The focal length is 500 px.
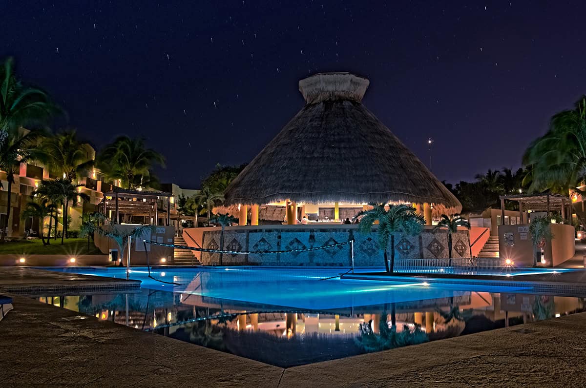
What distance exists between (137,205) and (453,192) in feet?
123

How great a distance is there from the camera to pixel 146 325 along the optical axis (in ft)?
19.5

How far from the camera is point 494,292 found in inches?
420

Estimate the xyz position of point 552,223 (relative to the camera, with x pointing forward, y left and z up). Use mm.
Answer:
(21578, -11235, -1271)

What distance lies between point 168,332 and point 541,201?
2637 cm

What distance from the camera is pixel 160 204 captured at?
4219 centimetres

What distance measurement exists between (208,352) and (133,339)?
3.16 ft

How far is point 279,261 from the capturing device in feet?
76.7

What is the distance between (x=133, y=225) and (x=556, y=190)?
2652 cm

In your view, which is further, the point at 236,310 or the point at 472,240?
the point at 472,240

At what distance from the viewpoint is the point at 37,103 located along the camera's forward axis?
79.8 ft

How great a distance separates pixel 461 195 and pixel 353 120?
3011cm

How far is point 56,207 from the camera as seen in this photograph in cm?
3142

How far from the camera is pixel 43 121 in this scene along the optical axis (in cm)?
2494

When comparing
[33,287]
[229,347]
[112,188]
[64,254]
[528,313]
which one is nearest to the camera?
[229,347]

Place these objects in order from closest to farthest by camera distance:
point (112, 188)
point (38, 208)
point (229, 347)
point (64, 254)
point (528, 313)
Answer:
1. point (229, 347)
2. point (528, 313)
3. point (64, 254)
4. point (38, 208)
5. point (112, 188)

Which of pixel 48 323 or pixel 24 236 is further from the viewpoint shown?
pixel 24 236

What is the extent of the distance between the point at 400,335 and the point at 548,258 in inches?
729

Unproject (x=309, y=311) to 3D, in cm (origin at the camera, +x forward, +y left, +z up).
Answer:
(747, -25, -176)

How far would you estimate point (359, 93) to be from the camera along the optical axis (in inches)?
1262

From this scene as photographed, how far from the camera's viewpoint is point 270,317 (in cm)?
673

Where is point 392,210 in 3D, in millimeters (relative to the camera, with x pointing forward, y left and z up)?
(15625, -3121, -521)

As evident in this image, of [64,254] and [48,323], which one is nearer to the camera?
[48,323]
